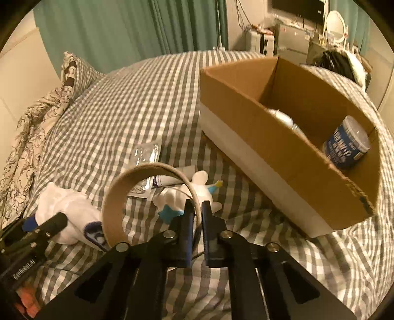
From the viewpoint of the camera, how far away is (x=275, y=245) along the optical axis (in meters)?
0.07

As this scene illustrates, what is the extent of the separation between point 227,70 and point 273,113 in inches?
4.08

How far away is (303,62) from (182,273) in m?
2.07

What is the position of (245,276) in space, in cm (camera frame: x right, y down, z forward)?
(1.9, 4.5, 4.7)

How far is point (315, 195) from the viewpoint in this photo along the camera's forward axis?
0.304ft

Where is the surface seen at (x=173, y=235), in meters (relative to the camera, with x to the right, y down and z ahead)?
(-0.013, 0.039, 0.077)

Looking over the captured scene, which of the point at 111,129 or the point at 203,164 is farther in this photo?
the point at 111,129

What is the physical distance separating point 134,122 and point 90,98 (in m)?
0.29

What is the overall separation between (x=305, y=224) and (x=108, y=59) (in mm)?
1380

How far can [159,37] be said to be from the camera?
1437 mm

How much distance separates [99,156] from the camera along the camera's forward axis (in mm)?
264

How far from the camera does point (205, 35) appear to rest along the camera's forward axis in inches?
56.81

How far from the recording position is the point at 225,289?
0.321 ft

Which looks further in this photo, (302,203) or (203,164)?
(203,164)

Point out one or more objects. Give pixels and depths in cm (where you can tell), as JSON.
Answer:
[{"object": "white plush toy", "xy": [197, 191]}, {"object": "glove", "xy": [64, 204]}, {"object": "open cardboard box", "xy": [246, 137], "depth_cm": 13.5}, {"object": "small tube", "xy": [165, 181], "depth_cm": 20.6}, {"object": "beige tape roll", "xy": [115, 204], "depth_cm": 12.1}, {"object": "blue-labelled tub", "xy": [347, 145]}]

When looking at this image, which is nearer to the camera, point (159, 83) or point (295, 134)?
point (295, 134)

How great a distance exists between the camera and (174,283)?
0.12 metres

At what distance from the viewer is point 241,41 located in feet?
4.63
